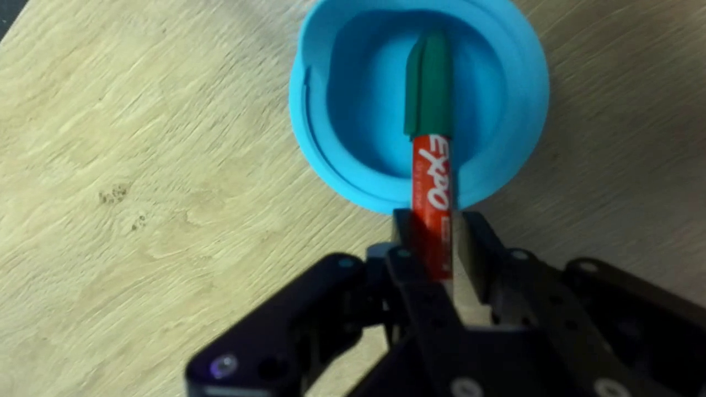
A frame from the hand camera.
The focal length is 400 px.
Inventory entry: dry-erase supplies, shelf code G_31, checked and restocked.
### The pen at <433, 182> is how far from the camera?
6.5 inches

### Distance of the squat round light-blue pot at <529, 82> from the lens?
6.4 inches

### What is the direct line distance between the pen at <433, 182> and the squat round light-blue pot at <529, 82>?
2.2 inches

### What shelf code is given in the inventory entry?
G_31

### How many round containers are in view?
There is one round container.

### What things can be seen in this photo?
A marker, a blue bowl, a black gripper and a wood-look surface

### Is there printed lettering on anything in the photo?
Yes, there is.

